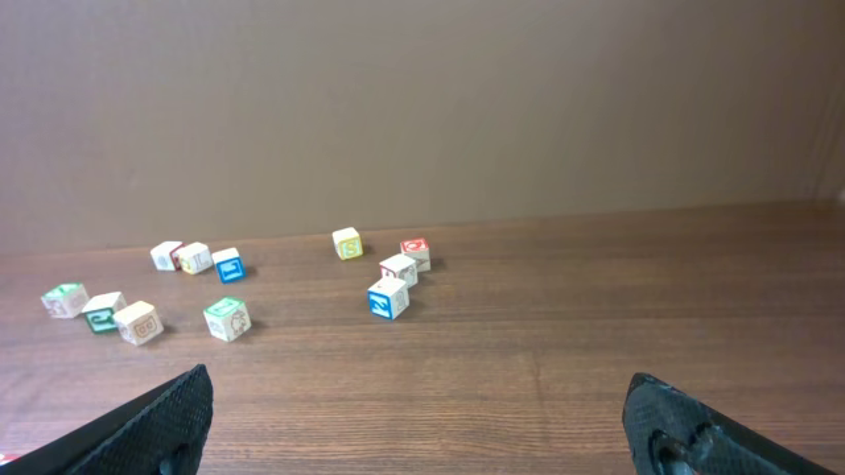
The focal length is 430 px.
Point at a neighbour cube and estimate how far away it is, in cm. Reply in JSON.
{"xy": [227, 317], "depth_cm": 42.2}
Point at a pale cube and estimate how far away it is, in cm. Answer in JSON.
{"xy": [66, 298], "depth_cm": 49.2}
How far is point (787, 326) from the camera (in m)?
0.375
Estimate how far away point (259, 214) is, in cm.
64.9
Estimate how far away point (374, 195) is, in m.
0.631
